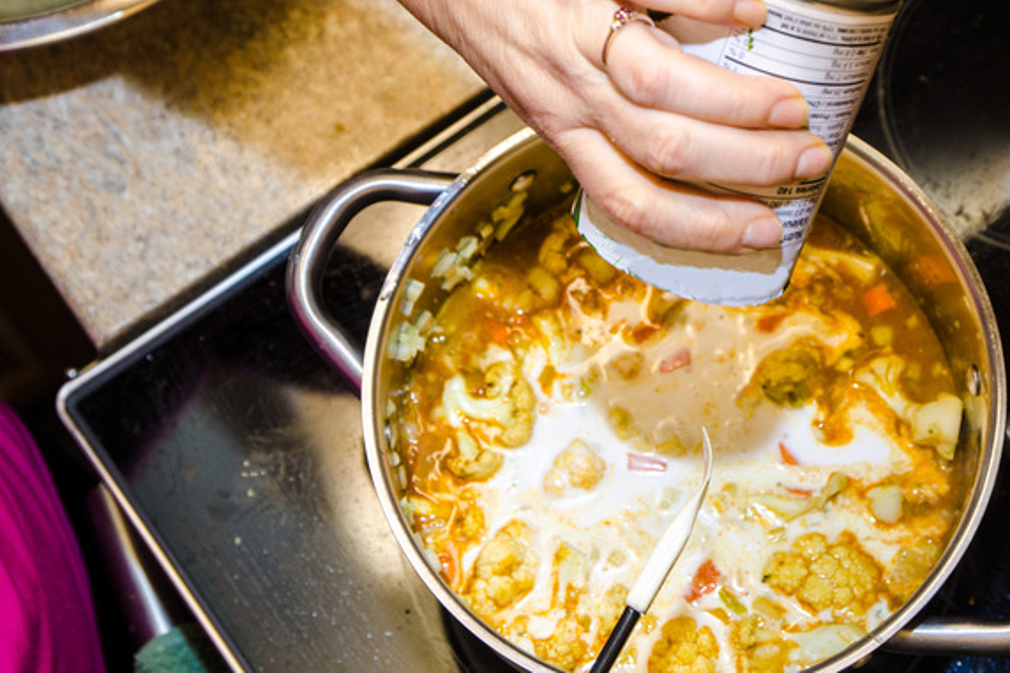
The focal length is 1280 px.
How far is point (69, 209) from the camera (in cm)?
56.1
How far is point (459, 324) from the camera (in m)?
0.56
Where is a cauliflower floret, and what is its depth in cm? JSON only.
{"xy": [825, 574], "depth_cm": 52.1}
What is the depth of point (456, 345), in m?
0.56
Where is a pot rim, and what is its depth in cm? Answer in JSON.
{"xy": [896, 617], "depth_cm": 45.1}
